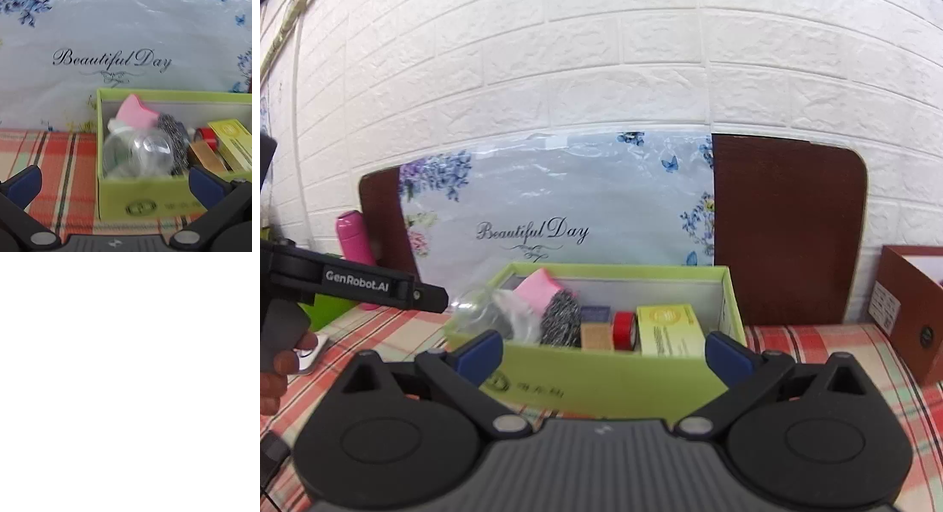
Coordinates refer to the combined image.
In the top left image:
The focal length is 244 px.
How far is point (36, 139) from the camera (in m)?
0.389
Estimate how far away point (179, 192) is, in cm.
24.3
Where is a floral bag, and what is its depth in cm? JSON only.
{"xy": [111, 60], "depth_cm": 34.9}
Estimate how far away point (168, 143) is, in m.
0.301
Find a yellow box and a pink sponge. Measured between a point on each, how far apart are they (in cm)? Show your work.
Yellow box: pixel (243, 145), depth ~ 32.6 cm
Pink sponge: pixel (138, 112), depth ~ 33.5 cm
Offset in the image plane ~ 16.7 cm
Depth offset = 33.5 - 32.6 = 0.9 cm
Total distance = sqrt(offset in the image plane**2 + depth offset**2) = sqrt(16.7**2 + 0.9**2) = 16.7 cm
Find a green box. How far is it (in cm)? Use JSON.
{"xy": [183, 201], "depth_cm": 25.5}
